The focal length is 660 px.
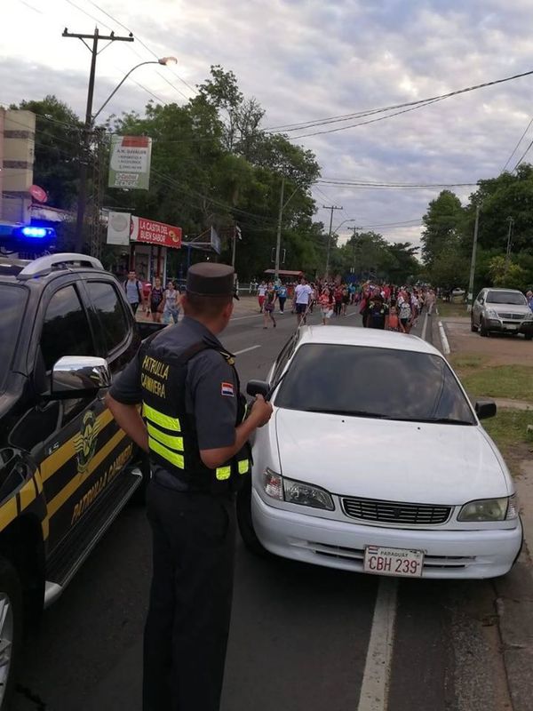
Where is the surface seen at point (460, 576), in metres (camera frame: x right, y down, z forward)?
(1.08, 1.23, 3.65)

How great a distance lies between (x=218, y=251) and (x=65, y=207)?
10.8 meters

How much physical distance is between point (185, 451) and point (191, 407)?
0.16m

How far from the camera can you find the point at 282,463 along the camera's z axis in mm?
3863

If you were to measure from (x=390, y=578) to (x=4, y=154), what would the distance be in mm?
31027

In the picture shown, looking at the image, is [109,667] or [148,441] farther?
[109,667]

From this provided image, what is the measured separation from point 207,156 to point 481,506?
51.8 metres

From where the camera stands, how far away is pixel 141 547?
4.36m

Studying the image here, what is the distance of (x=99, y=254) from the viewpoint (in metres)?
27.3

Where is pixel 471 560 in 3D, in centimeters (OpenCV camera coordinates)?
(114, 114, 366)

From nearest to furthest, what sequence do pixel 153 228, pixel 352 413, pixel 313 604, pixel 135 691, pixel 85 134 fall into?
pixel 135 691 → pixel 313 604 → pixel 352 413 → pixel 85 134 → pixel 153 228

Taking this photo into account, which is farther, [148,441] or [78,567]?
[78,567]

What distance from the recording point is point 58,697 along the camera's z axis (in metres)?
2.82

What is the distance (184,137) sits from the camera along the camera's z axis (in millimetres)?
49875

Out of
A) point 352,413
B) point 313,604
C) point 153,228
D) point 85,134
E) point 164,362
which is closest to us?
point 164,362

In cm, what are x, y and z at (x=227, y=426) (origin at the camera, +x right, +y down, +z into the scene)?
(-12, 22, 209)

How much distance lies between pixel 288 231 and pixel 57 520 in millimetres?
75450

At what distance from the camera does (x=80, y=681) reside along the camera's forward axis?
2.94 metres

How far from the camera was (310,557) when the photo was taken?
3686 mm

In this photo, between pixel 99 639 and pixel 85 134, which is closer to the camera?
pixel 99 639

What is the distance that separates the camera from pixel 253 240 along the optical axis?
69.9m

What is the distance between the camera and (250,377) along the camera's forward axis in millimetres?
11641

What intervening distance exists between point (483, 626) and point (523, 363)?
1313cm
